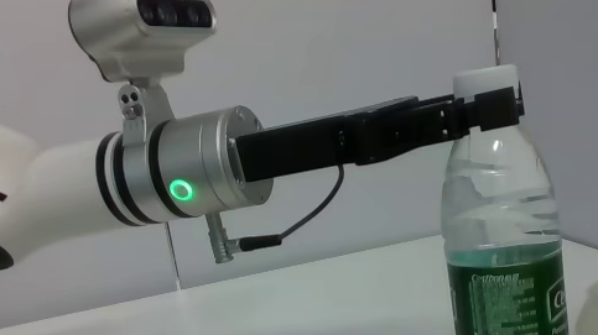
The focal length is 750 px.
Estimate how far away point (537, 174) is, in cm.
39.4
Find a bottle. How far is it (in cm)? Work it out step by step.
Pixel: (499, 220)
Endpoints: (450, 278), (562, 268)
Span in pixels = √((562 − 450)² + (278 − 268)²) = 112 px
True span ≈ 5.9 cm
Distance = focal length × true span ÷ span in pixels = 750 × 5.9 ÷ 112 = 39.5 cm
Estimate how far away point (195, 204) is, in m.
0.422
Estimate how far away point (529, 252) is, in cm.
38.6
